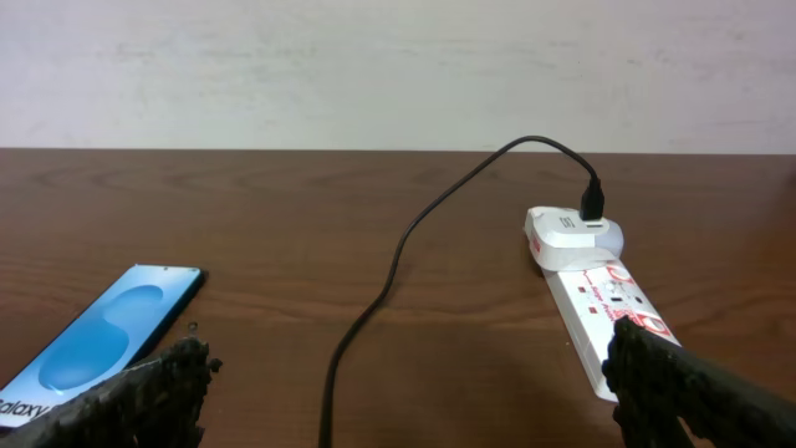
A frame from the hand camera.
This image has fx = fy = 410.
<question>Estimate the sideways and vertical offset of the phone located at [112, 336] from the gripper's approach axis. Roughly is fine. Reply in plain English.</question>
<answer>To line the gripper up with the phone located at [112, 336] in its own frame, it should move 8 in to the left and 5 in down.</answer>
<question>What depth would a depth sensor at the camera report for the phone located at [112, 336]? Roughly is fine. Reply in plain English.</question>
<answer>Seen from the camera, the phone located at [112, 336] lies at a depth of 12 in.</answer>
